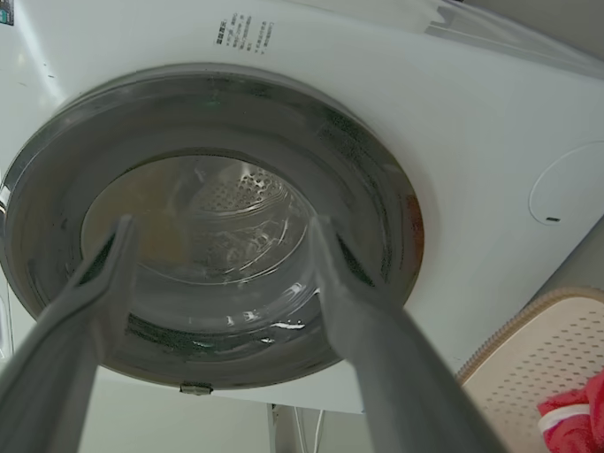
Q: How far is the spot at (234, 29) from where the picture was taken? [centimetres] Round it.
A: roughly 37cm
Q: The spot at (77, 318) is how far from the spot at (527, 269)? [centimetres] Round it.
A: roughly 64cm
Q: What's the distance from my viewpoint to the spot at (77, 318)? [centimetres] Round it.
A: roughly 8cm
